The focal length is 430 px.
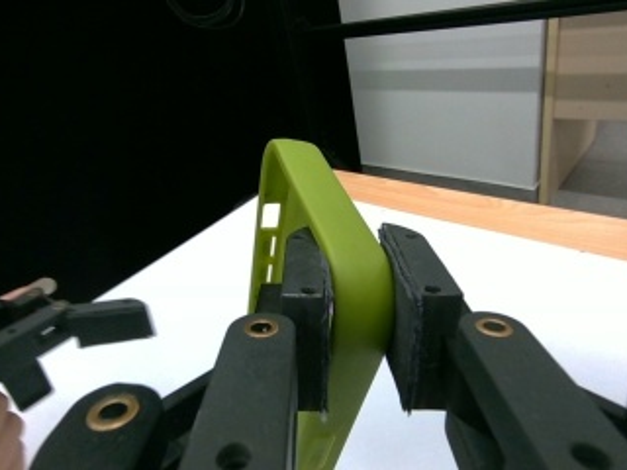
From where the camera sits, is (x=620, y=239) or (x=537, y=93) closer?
(x=620, y=239)

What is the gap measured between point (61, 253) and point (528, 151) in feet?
4.784

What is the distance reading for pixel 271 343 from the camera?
67mm

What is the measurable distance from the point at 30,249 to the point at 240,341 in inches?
50.13

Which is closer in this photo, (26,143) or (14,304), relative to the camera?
(14,304)

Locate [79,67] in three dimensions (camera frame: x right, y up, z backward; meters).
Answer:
(-0.606, 0.434, -1.093)

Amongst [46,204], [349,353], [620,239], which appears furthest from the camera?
[46,204]

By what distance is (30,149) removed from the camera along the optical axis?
105.4cm

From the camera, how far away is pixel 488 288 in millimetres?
360

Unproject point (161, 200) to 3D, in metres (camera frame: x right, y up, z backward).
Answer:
(-0.480, 0.108, -1.343)

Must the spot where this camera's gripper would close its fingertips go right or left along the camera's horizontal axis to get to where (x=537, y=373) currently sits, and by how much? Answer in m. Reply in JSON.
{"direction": "right", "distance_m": 0.022}

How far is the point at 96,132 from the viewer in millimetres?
1160

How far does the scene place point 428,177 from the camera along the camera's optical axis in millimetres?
1714

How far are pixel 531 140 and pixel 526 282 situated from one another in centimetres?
119.3

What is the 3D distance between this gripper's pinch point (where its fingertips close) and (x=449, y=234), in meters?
0.348

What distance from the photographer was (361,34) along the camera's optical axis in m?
1.223

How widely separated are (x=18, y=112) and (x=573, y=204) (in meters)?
1.675

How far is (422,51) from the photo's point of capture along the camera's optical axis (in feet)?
4.747

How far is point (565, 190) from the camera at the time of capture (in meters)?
1.524

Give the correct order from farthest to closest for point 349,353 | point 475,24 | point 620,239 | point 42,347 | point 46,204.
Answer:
point 46,204
point 475,24
point 620,239
point 42,347
point 349,353

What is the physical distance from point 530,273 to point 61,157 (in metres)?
1.154

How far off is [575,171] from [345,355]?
1.847 meters

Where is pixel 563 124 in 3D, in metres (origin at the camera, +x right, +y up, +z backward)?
(0.833, 0.369, -1.405)

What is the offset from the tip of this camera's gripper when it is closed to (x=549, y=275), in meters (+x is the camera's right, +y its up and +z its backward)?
(0.190, -0.026, -0.244)

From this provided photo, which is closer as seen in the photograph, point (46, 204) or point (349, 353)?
point (349, 353)

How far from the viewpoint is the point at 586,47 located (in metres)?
1.155

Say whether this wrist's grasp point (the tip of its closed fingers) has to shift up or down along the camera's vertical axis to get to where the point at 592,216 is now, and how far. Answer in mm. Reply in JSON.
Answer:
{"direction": "up", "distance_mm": 28}
